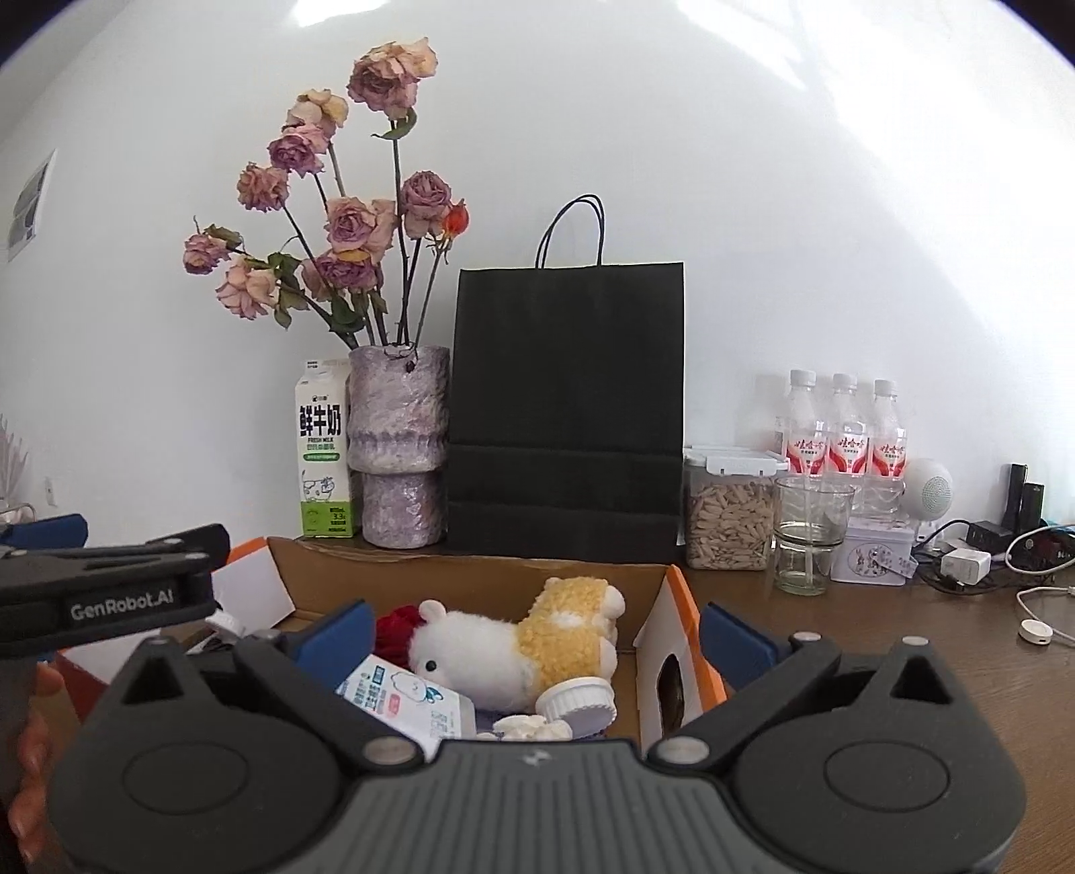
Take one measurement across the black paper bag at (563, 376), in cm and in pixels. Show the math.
True size ≈ 25.1 cm
Edge pixels: (452, 371), (682, 382)
Size in pixels = √((682 - 452)² + (382 - 371)²) = 230 px
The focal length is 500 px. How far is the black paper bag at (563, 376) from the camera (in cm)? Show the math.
Depth = focal length × true size / size in pixels = 500 × 25.1 / 230 = 54.6 cm
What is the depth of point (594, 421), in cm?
52.5
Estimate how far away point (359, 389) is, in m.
0.564
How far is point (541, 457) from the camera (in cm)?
54.2
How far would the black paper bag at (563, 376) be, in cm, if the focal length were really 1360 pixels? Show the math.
Depth = focal length × true size / size in pixels = 1360 × 25.1 / 230 = 148.4 cm
